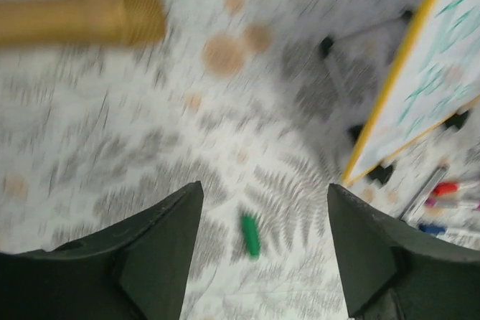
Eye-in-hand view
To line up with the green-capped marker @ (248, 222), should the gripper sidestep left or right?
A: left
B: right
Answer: A
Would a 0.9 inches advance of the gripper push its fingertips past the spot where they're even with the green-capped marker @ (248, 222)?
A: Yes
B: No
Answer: B
